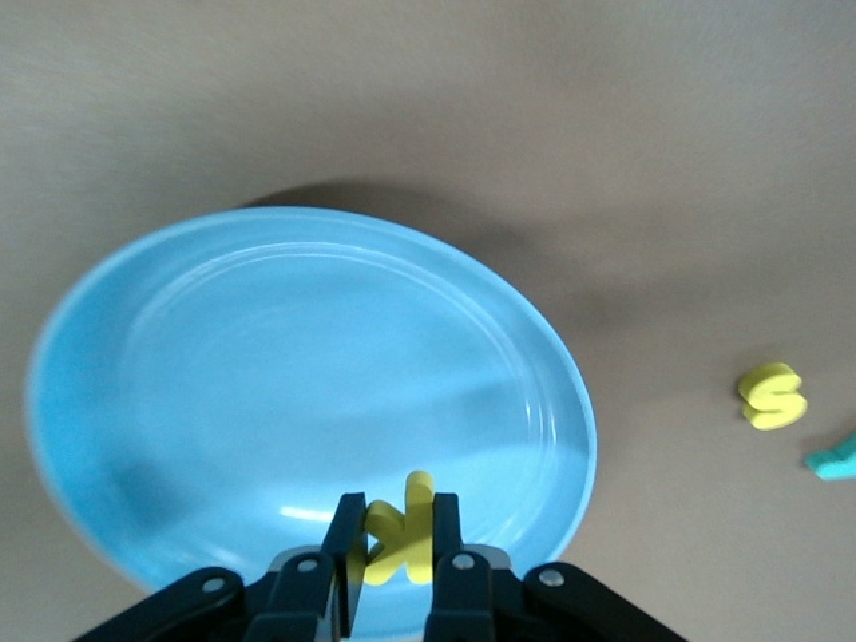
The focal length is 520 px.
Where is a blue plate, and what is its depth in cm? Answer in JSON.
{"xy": [257, 364], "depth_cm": 18.5}
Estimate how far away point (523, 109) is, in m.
0.151
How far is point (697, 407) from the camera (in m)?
0.201
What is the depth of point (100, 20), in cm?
14.0
